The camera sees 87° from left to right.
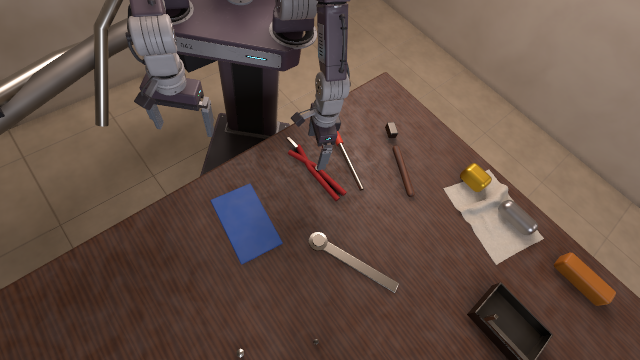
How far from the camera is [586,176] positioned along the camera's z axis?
7.545 feet

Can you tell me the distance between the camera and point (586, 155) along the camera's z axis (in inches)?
91.11

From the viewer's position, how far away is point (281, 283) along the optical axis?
0.926 m

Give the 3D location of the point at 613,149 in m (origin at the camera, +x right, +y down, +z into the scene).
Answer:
(1.880, -0.195, 2.169)

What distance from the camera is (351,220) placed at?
3.430 ft

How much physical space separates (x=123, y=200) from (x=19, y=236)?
1.527 feet

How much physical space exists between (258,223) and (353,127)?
49.4 centimetres

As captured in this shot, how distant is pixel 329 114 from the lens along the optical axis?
821mm

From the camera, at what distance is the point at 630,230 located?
2.135 metres

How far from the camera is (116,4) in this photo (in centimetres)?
114.9

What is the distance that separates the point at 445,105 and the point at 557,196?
0.934m

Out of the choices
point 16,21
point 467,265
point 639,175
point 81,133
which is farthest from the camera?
point 639,175

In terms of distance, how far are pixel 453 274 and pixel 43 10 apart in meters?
2.076

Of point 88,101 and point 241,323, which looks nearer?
point 241,323

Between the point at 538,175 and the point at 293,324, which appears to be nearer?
the point at 293,324

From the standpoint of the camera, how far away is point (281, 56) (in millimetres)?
1003

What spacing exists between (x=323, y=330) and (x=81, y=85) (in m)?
1.997

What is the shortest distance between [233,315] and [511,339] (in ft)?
2.495

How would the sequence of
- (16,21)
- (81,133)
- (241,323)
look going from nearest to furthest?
(241,323) → (16,21) → (81,133)

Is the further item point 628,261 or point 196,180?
point 628,261

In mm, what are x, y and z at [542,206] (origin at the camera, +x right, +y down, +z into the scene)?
(1399, 167, 2129)

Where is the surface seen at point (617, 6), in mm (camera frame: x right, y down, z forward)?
(1582, -923, 1801)

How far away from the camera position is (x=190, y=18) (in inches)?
39.30
